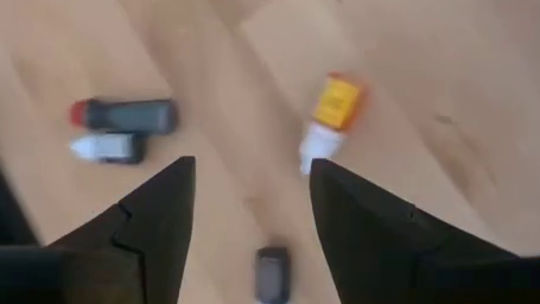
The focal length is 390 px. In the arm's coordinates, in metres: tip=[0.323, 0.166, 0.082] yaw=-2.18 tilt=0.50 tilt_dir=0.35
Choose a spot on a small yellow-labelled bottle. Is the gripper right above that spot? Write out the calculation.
Small yellow-labelled bottle: at (338, 105)
Going straight down, the gripper lands at: (312, 135)
Gap right in the picture ≈ 0.011 m
Gap up in the picture ≈ 0.014 m
Picture right, in the arm's axes = (cos(yaw), sin(yaw)) = (cos(-2.18), sin(-2.18)) = (-0.572, -0.820)
Picture up, in the arm's axes = (-sin(yaw), cos(yaw)) = (0.820, -0.572)
Move = gap right × picture right + gap up × picture up = 0.011 × (-0.572, -0.820) + 0.014 × (0.820, -0.572) = (0.005, -0.017) m
Goal = tip + move = (0.323, 0.166) + (0.005, -0.017) = (0.328, 0.149) m
Length of the move = √(0.005² + (-0.017)²) = 0.018 m
Lined up (within 0.02 m)? 0.018 < 0.02, so yes
